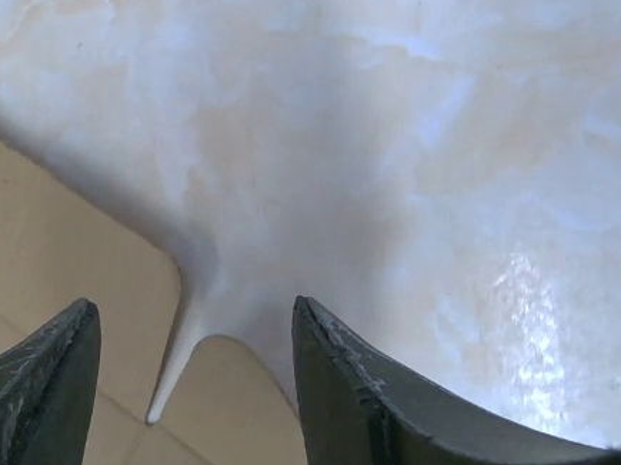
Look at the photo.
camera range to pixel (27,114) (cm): 20
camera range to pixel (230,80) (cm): 20
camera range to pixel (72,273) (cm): 20
